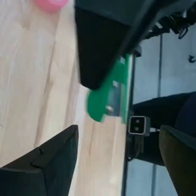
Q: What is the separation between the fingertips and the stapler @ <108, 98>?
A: Roughly 2.5 centimeters
